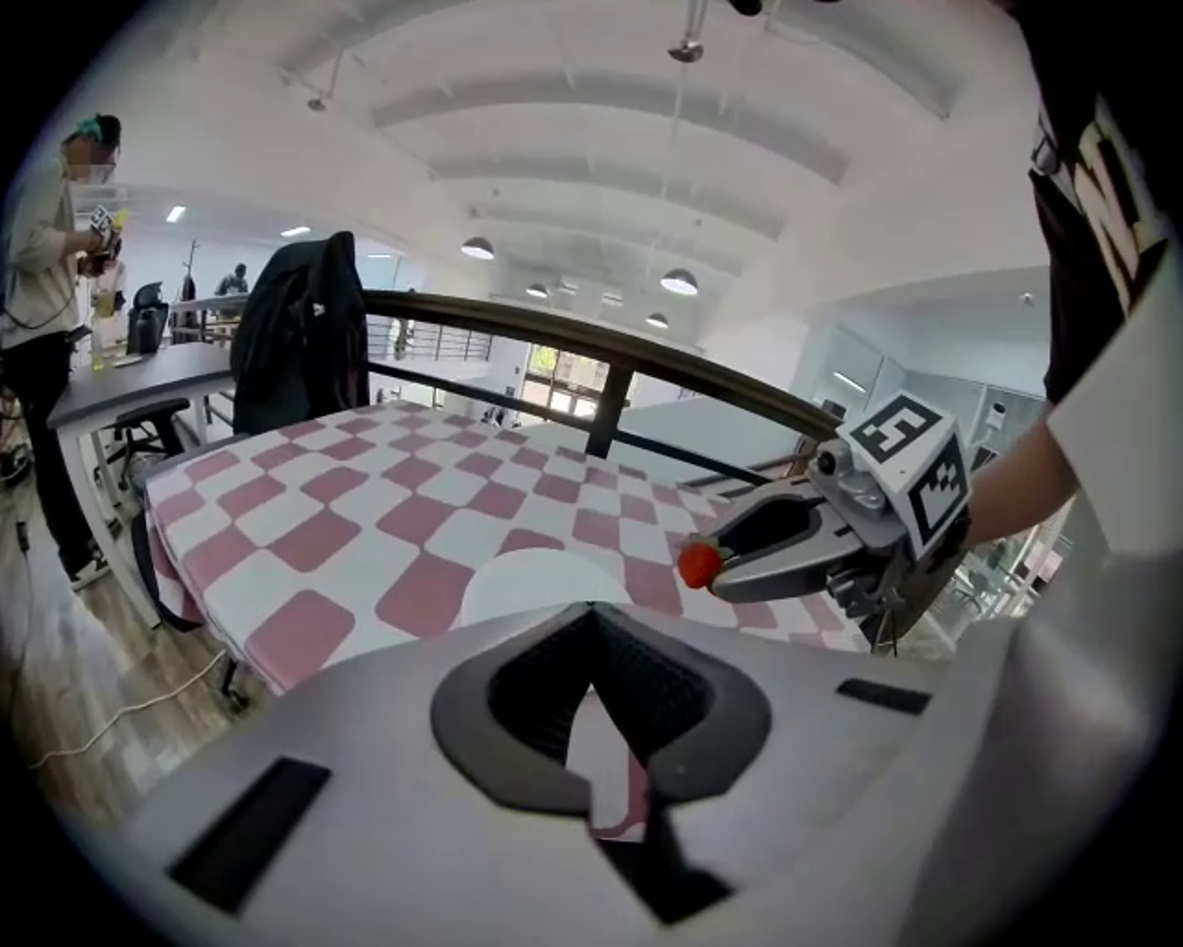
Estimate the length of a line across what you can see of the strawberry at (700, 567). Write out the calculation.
Actual size ≈ 3.3 cm
Edge pixels: (693, 540), (705, 587)
Apparent size = √((705 - 693)² + (587 - 540)²) = 49 px
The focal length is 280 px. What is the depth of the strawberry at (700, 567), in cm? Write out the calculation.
Distance from the camera = focal length · actual size / apparent size = 280 · 3.3 / 49 = 18.9 cm
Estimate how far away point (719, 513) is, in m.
0.534
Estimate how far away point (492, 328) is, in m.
0.602
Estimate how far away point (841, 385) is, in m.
2.603
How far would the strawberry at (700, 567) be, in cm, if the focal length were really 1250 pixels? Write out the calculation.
Distance from the camera = focal length · actual size / apparent size = 1250 · 3.3 / 49 = 84.2 cm
